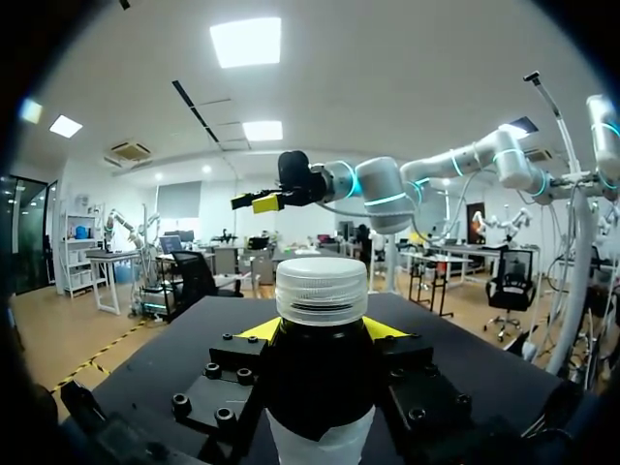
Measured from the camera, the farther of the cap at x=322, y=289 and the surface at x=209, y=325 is the surface at x=209, y=325.
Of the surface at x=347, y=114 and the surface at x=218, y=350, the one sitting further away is the surface at x=347, y=114.
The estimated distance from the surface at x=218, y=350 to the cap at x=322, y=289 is 0.05 m.
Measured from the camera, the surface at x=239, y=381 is 0.06 m away.
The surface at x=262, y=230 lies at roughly 4.50 m from the camera.
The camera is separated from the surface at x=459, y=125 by 2.05 m.
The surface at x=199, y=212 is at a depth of 4.42 m.
